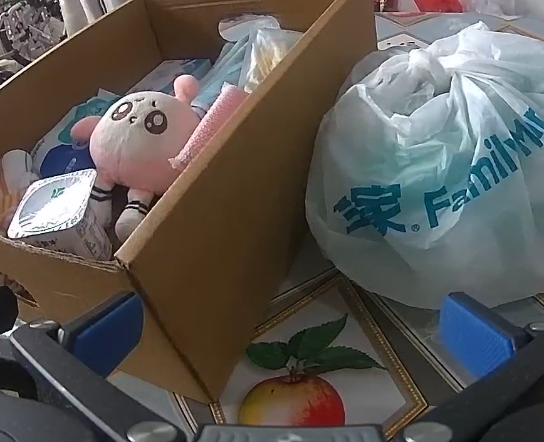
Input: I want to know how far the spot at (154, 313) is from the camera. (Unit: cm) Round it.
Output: 17 cm
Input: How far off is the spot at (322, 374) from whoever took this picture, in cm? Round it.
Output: 22 cm
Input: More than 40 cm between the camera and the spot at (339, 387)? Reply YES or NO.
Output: NO
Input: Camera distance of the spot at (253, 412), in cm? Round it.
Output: 22 cm
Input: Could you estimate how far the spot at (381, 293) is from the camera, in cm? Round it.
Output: 23 cm
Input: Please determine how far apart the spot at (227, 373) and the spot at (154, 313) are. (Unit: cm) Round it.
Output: 8 cm
